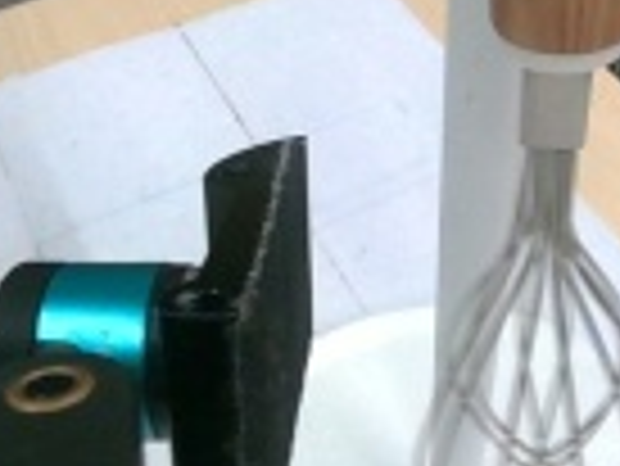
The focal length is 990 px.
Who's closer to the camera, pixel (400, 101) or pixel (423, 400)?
pixel (423, 400)
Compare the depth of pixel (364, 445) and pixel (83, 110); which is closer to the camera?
pixel (364, 445)
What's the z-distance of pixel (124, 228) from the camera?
0.517 m
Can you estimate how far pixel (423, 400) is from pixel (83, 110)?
0.275 m
